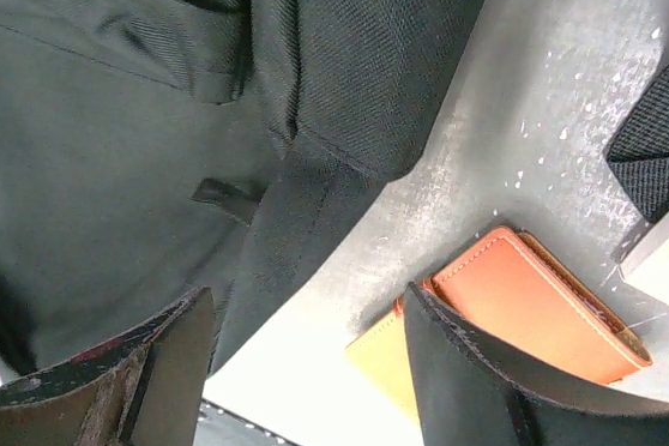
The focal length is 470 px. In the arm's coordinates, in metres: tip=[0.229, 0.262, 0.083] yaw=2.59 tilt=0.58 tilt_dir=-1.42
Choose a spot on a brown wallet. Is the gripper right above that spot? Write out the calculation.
Brown wallet: pixel (506, 283)
Where the gripper would land: (374, 212)
Offset right in the image ≈ 0.059 m
Offset up in the image ≈ -0.015 m
Image right, in the arm's axes = (cos(yaw), sin(yaw)) = (cos(2.59), sin(2.59)) = (-0.852, 0.524)
Image up, in the arm's axes = (-sin(yaw), cos(yaw)) = (-0.524, -0.852)
Move = offset right · image right + offset up · image up = 0.059 · (-0.852, 0.524) + (-0.015) · (-0.524, -0.852) = (-0.042, 0.044) m
Target = tip + move = (0.229, 0.262) + (-0.042, 0.044) = (0.187, 0.306) m
Length of the move = √((-0.042)² + 0.044²) = 0.061 m
Lined up (within 0.02 m)? 0.061 ≥ 0.02, so no
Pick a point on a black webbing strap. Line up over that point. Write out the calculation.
Black webbing strap: pixel (655, 155)
Where the gripper would land: (374, 212)
Offset right in the image ≈ 0.097 m
Offset up in the image ≈ 0.039 m
Image right, in the arm's axes = (cos(yaw), sin(yaw)) = (cos(2.59), sin(2.59)) = (-0.852, 0.524)
Image up, in the arm's axes = (-sin(yaw), cos(yaw)) = (-0.524, -0.852)
Move = offset right · image right + offset up · image up = 0.097 · (-0.852, 0.524) + 0.039 · (-0.524, -0.852) = (-0.103, 0.018) m
Target = tip + move = (0.229, 0.262) + (-0.103, 0.018) = (0.126, 0.280) m
Length of the move = √((-0.103)² + 0.018²) = 0.105 m
Already lined up (within 0.02 m)? 0.105 ≥ 0.02, so no
